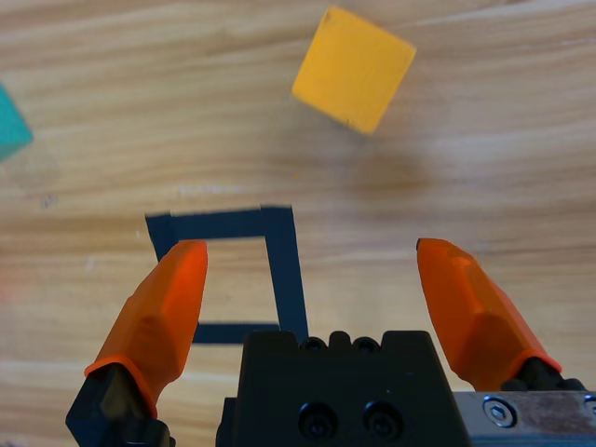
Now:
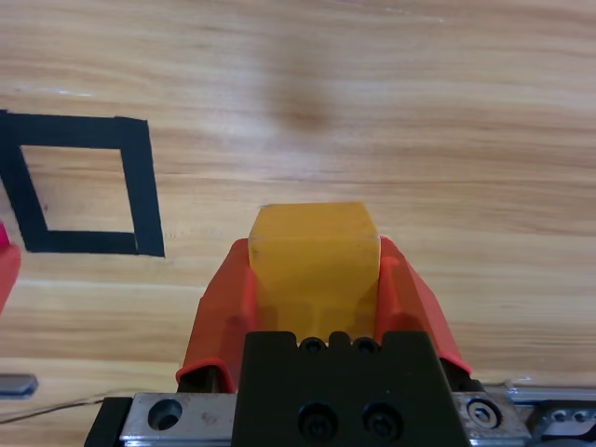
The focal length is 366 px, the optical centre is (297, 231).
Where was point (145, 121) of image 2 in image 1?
[290, 207]
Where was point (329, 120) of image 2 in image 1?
[492, 181]
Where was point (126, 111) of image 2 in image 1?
[271, 200]
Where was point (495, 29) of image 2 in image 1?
out of view
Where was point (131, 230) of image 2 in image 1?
[275, 320]
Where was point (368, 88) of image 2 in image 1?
[539, 137]
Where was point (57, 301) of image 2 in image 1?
[203, 395]
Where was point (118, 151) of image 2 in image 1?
[263, 239]
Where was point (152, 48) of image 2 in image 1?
[295, 137]
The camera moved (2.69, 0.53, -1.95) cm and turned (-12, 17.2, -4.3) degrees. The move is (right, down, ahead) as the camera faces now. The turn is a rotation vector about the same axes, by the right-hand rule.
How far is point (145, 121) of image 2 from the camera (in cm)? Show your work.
Same point in image 1: (290, 207)
Lens distortion: small
With the camera's turn undone = (290, 207) rotated by (12, -17.2, 4.3) degrees = (178, 119)
Disparity in x = 178 - 145 = 33 px
Pixels from centre = 178 - 297 = -119 px
Depth = (focal length * move right - pixels from centre * move ahead) / disparity = (366 * 2.69 - (-119) * (-1.95)) / 33 = (984.54 - 232.05) / 33 = 752.49 / 33 = 22.8 cm
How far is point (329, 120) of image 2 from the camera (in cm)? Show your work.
Same point in image 1: (492, 181)
Lens distortion: small
With the camera's turn undone = (492, 181) rotated by (12, -17.2, 4.3) degrees = (378, 119)
Disparity in x = 378 - 329 = 49 px
Pixels from centre = 378 - 297 = 81 px
Depth = (focal length * move right - pixels from centre * move ahead) / disparity = (366 * 2.69 - 81 * (-1.95)) / 49 = (984.54 - (-157.95)) / 49 = 1142.49 / 49 = 23.3 cm
